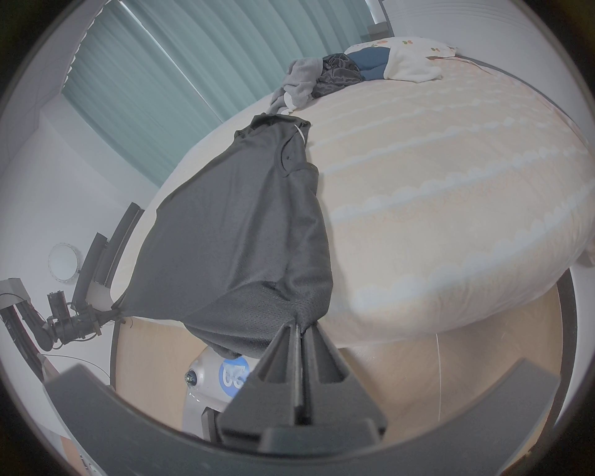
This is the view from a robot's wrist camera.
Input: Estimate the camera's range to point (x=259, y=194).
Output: It's 0.201 metres away.
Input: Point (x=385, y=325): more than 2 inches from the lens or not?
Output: yes
